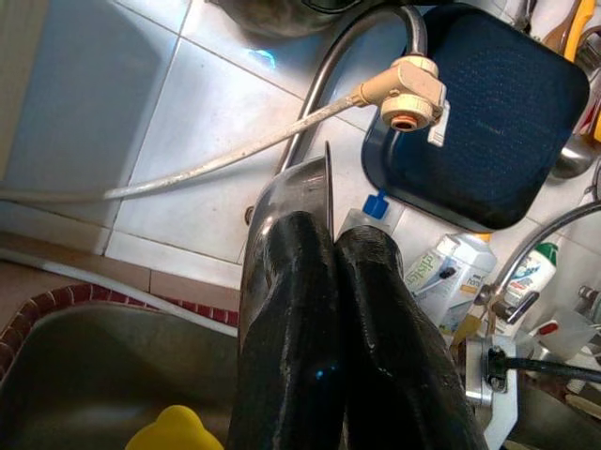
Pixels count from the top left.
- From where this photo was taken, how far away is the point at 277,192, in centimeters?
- around 14.6 cm
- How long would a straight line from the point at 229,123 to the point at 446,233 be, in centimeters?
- around 39.2 cm
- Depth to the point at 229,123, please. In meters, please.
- around 0.459 m
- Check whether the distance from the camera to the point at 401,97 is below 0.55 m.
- yes
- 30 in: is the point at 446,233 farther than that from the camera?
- no
